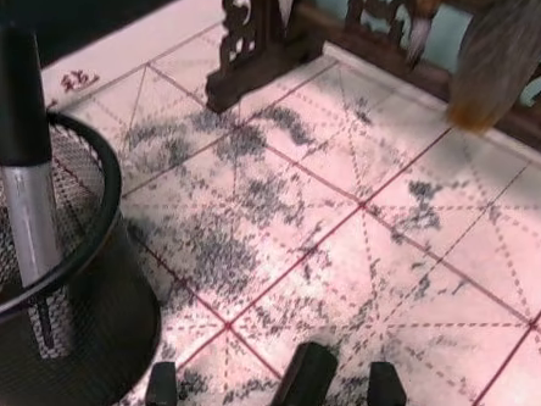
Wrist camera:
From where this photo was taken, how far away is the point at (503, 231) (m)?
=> 0.253 metres
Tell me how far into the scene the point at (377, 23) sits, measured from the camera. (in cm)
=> 25.7 centimetres
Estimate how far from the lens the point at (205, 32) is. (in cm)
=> 37.2 centimetres
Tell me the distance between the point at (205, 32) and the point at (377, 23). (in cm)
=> 16.1 centimetres
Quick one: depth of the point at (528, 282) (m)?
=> 0.233 metres
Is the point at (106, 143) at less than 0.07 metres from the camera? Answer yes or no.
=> no
